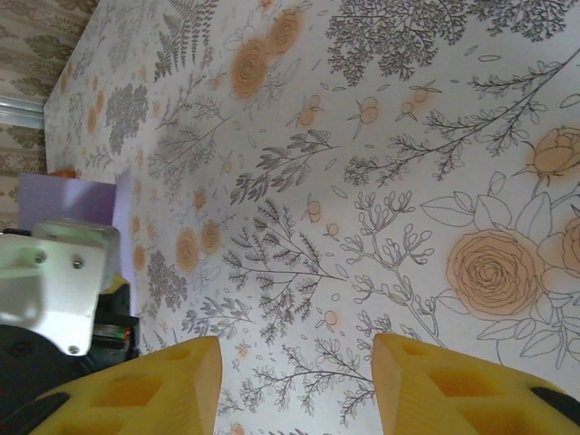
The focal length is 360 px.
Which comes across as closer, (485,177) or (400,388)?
(400,388)

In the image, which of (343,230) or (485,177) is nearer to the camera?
(485,177)

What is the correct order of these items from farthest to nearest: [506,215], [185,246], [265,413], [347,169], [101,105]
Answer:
[101,105] → [185,246] → [265,413] → [347,169] → [506,215]

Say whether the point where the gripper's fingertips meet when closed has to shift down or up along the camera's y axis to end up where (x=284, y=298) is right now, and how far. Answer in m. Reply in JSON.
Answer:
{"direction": "down", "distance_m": 0.021}

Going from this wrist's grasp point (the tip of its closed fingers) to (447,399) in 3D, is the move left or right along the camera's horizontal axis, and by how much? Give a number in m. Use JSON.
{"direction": "right", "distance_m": 0.025}

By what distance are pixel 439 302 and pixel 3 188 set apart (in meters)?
0.860

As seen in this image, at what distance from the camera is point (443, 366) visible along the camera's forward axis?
0.233 feet

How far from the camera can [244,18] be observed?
0.914ft

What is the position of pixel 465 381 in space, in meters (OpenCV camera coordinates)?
(0.035, 0.033, 0.071)

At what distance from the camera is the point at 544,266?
0.144 m

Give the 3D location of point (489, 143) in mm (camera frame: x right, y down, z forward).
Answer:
(89, -33, 158)

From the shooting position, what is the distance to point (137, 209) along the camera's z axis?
41.3cm

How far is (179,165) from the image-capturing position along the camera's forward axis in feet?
1.132

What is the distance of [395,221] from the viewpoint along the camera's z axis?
0.190 meters

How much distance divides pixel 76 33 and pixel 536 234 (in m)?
0.710

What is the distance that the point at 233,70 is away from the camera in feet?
0.944

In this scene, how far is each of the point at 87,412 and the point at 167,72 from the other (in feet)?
1.213

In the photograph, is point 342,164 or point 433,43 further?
point 342,164

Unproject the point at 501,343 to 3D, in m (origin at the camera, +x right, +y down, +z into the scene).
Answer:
(0.092, 0.056, 0.155)

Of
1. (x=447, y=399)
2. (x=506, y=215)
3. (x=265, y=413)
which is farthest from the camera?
(x=265, y=413)

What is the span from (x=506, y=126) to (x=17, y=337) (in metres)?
0.221

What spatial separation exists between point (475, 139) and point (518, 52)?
3.9 cm

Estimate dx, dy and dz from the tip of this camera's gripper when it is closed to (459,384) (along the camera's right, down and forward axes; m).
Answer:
(0.033, -0.001, -0.021)

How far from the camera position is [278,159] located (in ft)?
0.825

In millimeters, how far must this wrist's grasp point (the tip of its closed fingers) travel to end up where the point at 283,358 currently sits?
167

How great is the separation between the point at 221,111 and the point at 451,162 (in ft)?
0.651

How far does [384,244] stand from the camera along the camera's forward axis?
194mm
